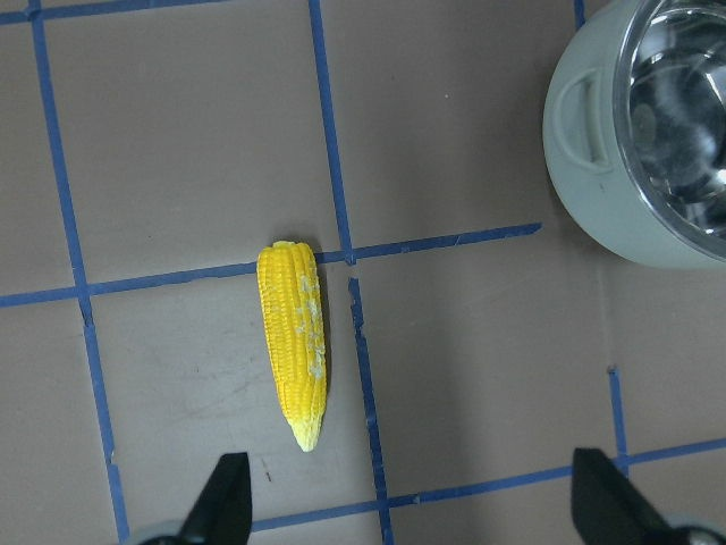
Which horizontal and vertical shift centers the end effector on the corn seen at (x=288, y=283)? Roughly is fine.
8cm left and 2cm up

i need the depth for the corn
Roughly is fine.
approximately 44cm

